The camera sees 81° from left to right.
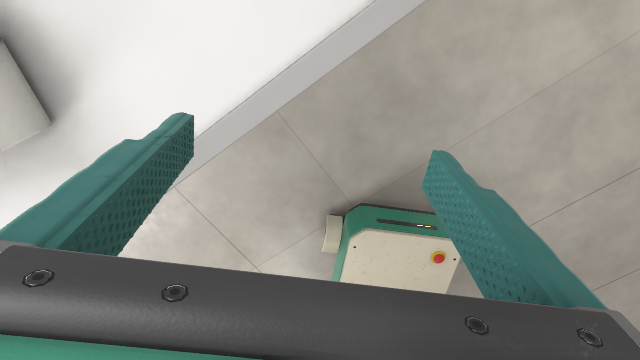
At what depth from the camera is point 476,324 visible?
0.244 feet

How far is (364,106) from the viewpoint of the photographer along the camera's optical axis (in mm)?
1173

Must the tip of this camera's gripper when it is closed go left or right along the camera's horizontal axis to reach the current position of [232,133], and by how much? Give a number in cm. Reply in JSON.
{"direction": "left", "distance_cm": 6.1}

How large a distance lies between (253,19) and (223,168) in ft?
3.445

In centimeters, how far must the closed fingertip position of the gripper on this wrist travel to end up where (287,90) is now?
7.8

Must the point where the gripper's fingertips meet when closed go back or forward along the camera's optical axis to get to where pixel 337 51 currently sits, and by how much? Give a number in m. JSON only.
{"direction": "forward", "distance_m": 0.047}

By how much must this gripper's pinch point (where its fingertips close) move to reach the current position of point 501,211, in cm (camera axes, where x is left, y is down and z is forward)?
(-7.5, 2.7, -6.0)

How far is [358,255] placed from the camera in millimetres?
1155

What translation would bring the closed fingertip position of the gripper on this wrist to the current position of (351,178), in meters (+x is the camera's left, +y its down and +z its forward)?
(-0.111, 0.010, 1.076)

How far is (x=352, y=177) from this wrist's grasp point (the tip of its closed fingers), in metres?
1.080

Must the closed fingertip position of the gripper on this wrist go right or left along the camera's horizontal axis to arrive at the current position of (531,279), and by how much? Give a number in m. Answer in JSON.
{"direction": "right", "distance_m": 0.067}

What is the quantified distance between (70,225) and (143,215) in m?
0.045

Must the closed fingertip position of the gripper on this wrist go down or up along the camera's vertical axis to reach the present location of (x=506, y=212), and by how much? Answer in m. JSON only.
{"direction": "down", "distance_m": 0.028}

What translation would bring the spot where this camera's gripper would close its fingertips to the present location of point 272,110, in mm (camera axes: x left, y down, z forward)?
(31, -35, 65)

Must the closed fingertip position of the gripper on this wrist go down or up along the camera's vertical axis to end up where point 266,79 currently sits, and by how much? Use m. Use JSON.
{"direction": "up", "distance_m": 0.056}

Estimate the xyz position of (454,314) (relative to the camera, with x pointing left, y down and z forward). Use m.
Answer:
(-0.027, 0.027, 0.076)

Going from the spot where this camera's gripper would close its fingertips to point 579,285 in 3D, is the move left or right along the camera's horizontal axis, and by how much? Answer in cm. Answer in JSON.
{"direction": "right", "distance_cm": 8.0}

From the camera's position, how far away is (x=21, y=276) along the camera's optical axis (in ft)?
0.222

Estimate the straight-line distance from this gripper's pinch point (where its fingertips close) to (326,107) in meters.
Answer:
0.988

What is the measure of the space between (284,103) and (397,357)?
0.226m
